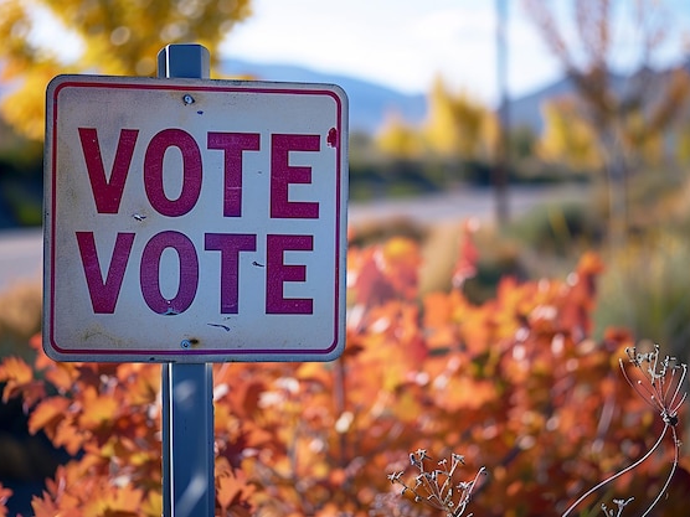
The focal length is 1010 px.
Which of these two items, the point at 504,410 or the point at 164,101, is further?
the point at 504,410

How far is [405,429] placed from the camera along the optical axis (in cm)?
267

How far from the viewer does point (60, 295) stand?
1533mm

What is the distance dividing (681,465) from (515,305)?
66 cm

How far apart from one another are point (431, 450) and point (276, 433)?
446mm

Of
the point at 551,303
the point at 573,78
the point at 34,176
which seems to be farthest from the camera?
the point at 34,176

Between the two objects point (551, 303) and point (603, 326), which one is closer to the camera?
point (551, 303)

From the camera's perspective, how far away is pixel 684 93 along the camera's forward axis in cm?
1302

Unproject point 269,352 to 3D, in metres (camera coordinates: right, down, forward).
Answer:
(-0.11, 0.14, 1.55)

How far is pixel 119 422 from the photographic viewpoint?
2155 millimetres

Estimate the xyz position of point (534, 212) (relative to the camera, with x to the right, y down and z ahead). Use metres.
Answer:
(2.58, -0.63, 13.85)

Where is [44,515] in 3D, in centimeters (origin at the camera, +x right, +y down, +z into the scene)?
(-53, 45, 177)

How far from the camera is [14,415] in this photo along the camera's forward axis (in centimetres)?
453

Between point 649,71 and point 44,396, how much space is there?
10.2m

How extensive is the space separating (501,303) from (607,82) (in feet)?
28.3

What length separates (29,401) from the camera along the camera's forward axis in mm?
2142

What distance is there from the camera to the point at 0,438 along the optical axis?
4.17 m

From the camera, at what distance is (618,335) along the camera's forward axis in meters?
2.87

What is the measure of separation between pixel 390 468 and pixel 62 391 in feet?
2.59

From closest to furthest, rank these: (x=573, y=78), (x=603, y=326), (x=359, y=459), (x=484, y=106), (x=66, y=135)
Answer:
(x=66, y=135)
(x=359, y=459)
(x=603, y=326)
(x=573, y=78)
(x=484, y=106)

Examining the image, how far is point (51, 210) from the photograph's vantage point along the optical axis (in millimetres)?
1537

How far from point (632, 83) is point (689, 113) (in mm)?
8589
